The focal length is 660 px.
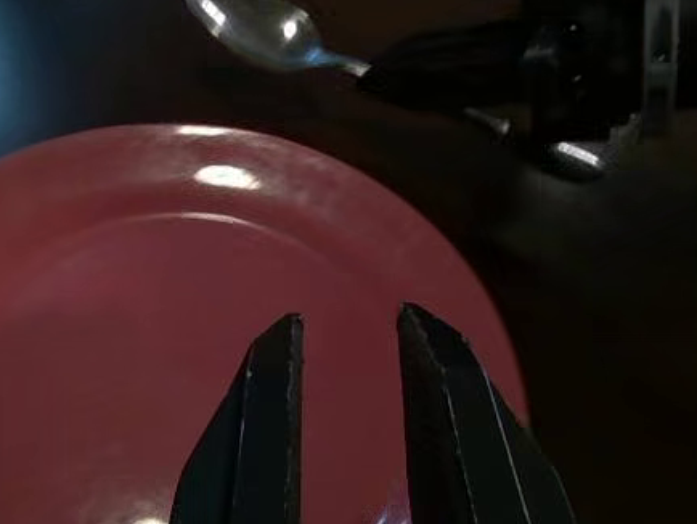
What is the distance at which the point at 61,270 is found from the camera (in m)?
0.223

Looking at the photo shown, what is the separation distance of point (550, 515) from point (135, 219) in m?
0.203

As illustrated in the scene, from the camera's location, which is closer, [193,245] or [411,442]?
[411,442]

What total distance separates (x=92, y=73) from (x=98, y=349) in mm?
150

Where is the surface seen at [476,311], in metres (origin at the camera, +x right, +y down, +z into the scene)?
(0.044, 0.017, 0.232)

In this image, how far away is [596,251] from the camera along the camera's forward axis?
0.931 feet

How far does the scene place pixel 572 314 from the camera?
0.260 meters

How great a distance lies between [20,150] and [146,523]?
6.41 inches

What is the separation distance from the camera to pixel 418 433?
3.56 inches

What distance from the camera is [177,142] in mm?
252

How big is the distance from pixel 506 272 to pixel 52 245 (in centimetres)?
17.4

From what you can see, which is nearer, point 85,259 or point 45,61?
point 85,259

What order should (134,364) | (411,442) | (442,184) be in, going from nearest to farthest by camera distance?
(411,442), (134,364), (442,184)

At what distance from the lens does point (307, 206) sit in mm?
252

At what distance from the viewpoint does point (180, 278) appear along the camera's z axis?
0.231 metres

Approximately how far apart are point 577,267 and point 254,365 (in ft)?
0.706

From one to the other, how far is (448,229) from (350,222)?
0.046 m

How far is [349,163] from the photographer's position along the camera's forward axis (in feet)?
0.932

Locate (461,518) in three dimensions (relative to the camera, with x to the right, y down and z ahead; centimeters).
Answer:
(1.2, 2.7, 7.0)

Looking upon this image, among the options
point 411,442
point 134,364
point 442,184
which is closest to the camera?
point 411,442

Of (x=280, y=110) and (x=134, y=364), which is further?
(x=280, y=110)

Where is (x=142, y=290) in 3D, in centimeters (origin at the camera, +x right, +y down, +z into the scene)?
(-7.3, 1.0, 22.5)

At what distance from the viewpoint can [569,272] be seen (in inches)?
10.74
